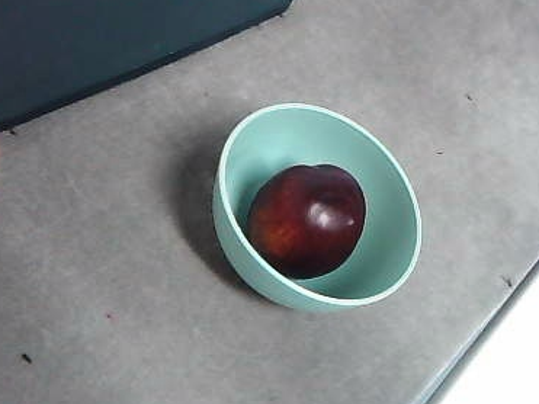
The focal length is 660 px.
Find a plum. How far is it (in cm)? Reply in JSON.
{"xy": [307, 220], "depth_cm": 34.3}
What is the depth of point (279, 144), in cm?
38.3
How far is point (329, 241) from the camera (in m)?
0.350
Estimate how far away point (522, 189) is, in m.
0.514
